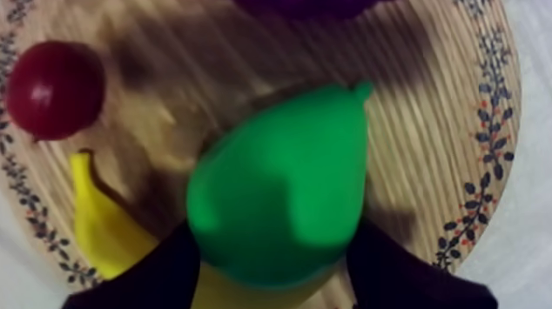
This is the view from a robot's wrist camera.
The board @ (430, 118) sits 16.1 cm from the camera.
The surface at (540, 164) sits 17.1 cm from the camera.
The surface at (137, 13) sits 15.8 cm from the camera.
